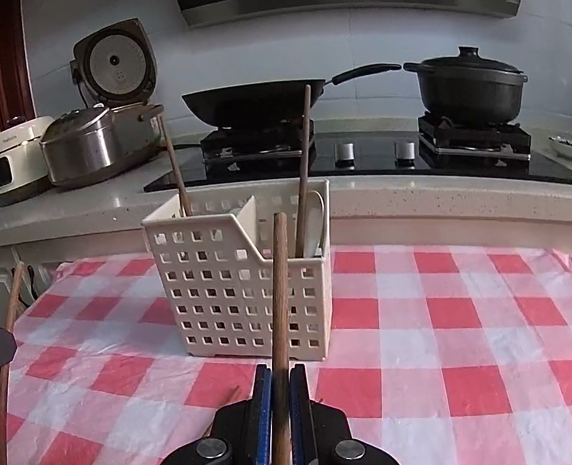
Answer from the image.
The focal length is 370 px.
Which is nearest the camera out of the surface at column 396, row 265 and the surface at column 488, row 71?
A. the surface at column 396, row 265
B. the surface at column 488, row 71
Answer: A. the surface at column 396, row 265
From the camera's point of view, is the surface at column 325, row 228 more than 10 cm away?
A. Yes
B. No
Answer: A. Yes
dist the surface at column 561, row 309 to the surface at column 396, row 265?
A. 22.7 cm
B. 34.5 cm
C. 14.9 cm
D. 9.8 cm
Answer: A. 22.7 cm
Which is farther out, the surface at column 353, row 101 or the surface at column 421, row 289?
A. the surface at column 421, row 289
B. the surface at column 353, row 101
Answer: B. the surface at column 353, row 101
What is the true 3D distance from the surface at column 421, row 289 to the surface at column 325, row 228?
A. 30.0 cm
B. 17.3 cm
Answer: B. 17.3 cm
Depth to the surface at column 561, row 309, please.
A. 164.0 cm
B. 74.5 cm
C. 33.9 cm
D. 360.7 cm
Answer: C. 33.9 cm
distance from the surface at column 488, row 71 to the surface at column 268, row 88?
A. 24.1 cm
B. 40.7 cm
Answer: B. 40.7 cm
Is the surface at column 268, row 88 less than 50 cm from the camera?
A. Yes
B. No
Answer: B. No
